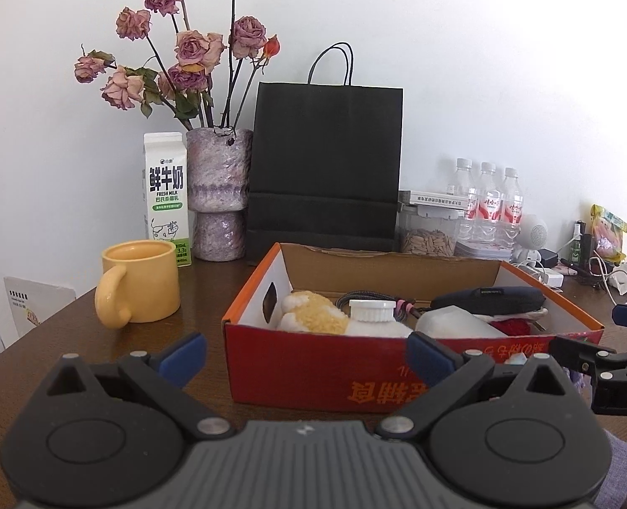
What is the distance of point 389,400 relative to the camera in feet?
0.66

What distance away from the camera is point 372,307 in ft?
0.82

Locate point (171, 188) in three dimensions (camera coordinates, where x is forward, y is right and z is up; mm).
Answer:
(467, -231, 108)

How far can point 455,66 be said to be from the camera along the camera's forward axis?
544 millimetres

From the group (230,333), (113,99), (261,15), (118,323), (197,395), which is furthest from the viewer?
(261,15)

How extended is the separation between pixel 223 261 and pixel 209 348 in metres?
0.28

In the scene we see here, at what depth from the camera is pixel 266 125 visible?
1.616ft

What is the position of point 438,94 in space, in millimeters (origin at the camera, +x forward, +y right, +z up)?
(564, 266, 340)

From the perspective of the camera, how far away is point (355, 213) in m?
0.52

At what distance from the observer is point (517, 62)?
1.733 ft

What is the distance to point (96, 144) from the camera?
595 mm

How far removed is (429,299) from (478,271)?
8.2 centimetres

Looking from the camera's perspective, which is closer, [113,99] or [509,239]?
[113,99]

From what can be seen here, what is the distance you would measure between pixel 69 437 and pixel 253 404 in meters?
0.19

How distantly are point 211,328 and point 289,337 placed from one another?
168 millimetres

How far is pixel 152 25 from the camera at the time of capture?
51.8 cm

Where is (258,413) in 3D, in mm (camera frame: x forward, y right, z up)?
(204, -39, -115)

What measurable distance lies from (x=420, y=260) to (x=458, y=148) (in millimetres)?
346

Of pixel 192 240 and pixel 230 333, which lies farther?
pixel 192 240

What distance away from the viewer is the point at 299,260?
41.1 centimetres

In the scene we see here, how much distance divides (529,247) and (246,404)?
66.8 cm

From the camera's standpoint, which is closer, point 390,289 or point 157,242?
point 157,242

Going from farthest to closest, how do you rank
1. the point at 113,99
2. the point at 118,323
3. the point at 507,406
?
the point at 113,99
the point at 118,323
the point at 507,406
